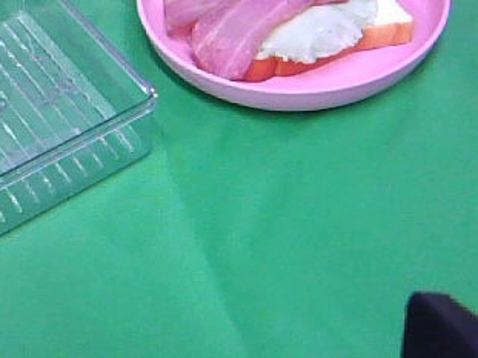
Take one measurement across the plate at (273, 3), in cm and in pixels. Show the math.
Actual size ≈ 20.8 cm
Edges: (137, 3), (449, 3)
Size in the image = 449 - 137 = 312 px
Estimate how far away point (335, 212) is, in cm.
43.2
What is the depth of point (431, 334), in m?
0.107
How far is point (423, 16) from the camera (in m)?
0.514
